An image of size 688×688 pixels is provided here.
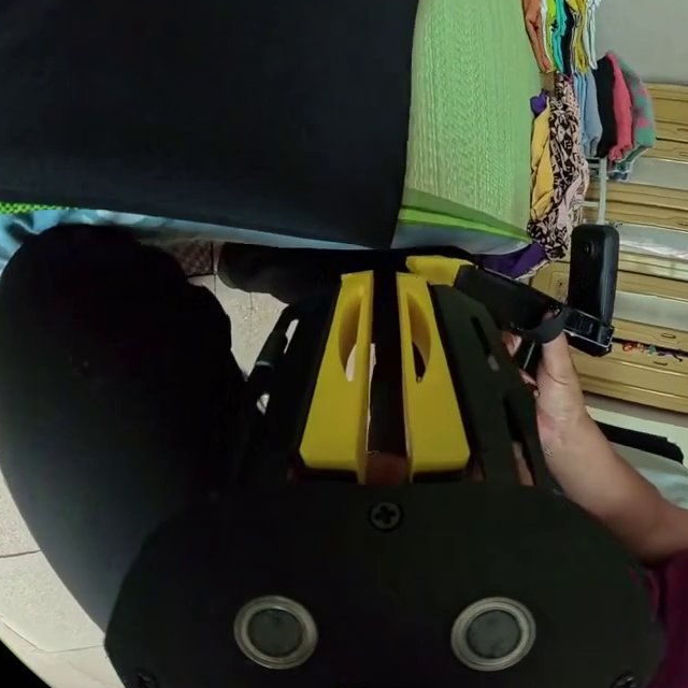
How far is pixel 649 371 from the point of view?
1.206 m

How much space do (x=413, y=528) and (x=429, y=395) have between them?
0.117 ft

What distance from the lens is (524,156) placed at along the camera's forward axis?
0.522m

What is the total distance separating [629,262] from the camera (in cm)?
120.0

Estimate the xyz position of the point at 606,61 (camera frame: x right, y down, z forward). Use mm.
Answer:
(1158, -1216, 593)

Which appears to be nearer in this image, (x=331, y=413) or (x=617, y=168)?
(x=331, y=413)

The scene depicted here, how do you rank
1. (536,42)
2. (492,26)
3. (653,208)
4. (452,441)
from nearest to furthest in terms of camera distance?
(452,441) < (492,26) < (536,42) < (653,208)

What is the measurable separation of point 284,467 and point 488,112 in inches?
19.71

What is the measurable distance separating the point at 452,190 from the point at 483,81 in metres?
0.222

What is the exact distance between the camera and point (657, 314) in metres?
1.147

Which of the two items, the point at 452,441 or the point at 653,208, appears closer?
the point at 452,441

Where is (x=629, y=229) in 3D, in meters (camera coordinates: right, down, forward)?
(1.632, -0.587, 1.142)

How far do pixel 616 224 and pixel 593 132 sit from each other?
0.682 metres

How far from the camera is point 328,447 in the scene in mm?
71

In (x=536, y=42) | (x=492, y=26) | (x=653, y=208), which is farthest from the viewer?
(x=653, y=208)

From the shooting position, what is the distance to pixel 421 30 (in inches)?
7.08

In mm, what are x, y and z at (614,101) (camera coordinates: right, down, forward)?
(1165, -1008, 667)

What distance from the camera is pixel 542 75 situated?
0.616m

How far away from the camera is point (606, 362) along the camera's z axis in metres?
1.396

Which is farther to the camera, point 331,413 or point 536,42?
point 536,42

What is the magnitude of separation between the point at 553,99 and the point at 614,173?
1016mm

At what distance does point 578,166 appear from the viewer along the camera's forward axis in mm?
581

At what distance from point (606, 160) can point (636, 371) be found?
1249 millimetres
